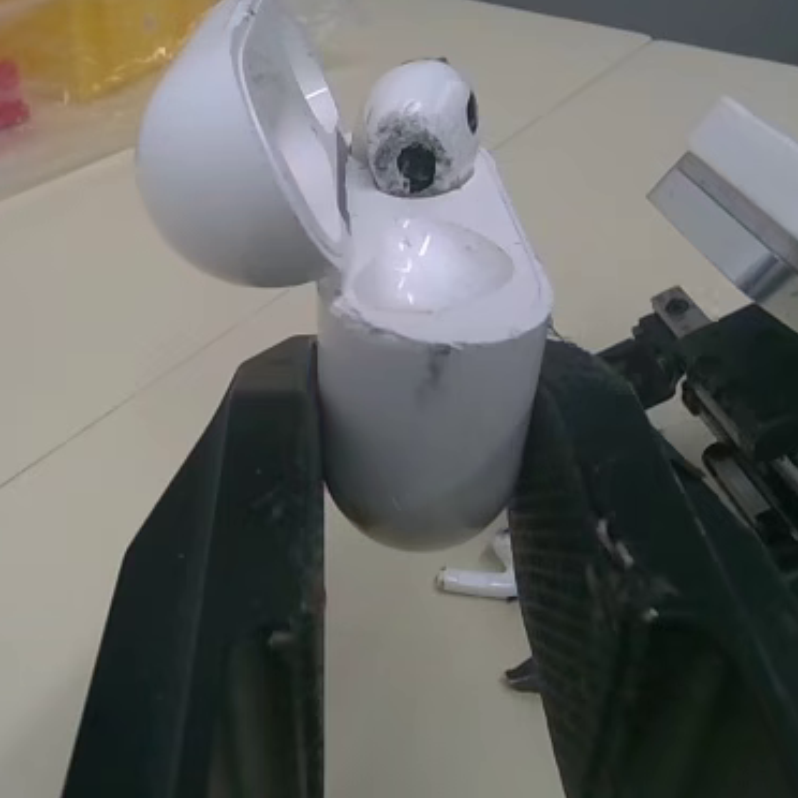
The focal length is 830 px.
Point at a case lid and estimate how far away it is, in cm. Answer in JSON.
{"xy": [243, 146], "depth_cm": 6.6}
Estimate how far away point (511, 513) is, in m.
0.082
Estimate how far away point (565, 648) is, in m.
0.067
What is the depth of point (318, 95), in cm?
8.0
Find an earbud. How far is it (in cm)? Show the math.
Location: (419, 110)
Edge pixels: (421, 61), (421, 196)
Size in pixels = 196 − 61 = 135 px
Real size ≈ 1.3 cm
Depth = focal length × real size / size in pixels = 830 × 1.3 / 135 = 8.0 cm
